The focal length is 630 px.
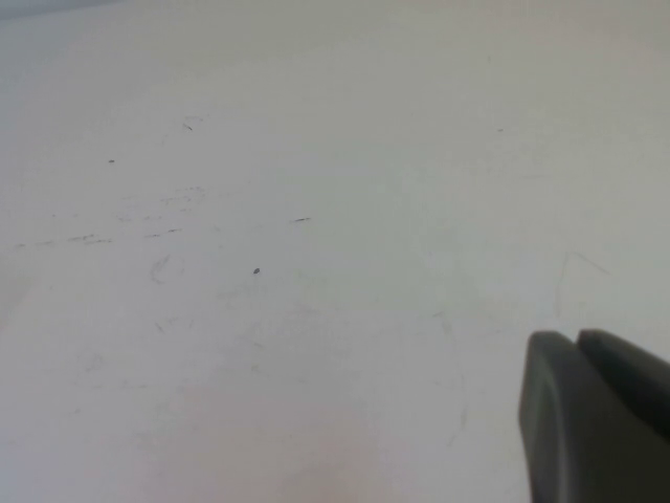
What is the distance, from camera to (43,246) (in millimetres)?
419

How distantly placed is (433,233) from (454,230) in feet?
0.040

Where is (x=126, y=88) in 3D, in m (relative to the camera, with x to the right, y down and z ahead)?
(-0.186, -0.159, 0.575)

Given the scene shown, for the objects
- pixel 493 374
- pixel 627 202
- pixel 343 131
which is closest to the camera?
pixel 493 374

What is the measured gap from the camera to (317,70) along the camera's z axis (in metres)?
0.544

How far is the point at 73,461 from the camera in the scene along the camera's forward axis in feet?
0.958

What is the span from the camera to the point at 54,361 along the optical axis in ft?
1.118

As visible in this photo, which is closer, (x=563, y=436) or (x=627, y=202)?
(x=563, y=436)

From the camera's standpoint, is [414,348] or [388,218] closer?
[414,348]

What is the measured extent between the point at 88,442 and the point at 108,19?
557mm

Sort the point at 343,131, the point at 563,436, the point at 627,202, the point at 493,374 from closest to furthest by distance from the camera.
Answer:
the point at 563,436
the point at 493,374
the point at 627,202
the point at 343,131

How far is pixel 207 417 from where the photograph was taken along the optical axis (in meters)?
0.298

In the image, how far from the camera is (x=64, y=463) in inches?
11.49

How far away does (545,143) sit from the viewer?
417mm

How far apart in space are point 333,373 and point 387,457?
52 mm

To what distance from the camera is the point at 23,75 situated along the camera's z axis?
2.067 feet

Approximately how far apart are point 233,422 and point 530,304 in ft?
0.511

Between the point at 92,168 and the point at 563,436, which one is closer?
the point at 563,436

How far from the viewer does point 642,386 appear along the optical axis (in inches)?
3.74

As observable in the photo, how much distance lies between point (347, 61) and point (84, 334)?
1.072ft

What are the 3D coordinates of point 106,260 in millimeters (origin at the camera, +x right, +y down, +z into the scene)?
(-141, -3, 397)

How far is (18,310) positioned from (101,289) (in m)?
0.049

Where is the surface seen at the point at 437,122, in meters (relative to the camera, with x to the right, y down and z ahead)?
(0.074, -0.102, 0.456)
